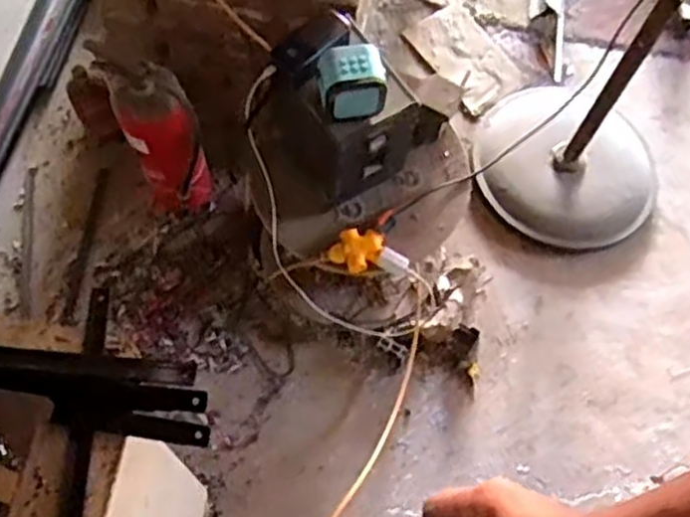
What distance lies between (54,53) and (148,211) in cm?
50.1

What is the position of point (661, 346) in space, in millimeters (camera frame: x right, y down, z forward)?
(681, 190, 1653)

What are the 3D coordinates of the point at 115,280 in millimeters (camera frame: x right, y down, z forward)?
(-496, 48, 1632)

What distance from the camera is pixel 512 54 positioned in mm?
1978

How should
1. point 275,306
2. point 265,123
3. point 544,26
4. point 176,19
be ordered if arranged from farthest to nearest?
1. point 544,26
2. point 275,306
3. point 176,19
4. point 265,123

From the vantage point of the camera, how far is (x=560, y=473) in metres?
1.532

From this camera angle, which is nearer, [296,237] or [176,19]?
[296,237]

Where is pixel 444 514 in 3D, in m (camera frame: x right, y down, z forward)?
(0.075, 0.192, 0.573)

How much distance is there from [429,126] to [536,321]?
543mm

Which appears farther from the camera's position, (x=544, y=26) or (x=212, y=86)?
(x=544, y=26)

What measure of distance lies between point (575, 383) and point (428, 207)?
562 mm

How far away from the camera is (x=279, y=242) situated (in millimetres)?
1313

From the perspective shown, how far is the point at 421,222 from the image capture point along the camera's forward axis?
1326 millimetres

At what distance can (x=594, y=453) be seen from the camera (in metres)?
1.559

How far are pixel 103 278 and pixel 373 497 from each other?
28.73 inches

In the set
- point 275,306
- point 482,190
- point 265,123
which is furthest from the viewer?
point 482,190

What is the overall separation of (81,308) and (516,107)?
3.548 ft

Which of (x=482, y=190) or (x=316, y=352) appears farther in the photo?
(x=482, y=190)

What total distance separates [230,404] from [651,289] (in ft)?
3.138

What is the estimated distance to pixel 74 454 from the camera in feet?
2.154

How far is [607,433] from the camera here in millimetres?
1579

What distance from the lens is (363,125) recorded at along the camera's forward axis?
3.765 ft

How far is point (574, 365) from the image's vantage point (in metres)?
1.627
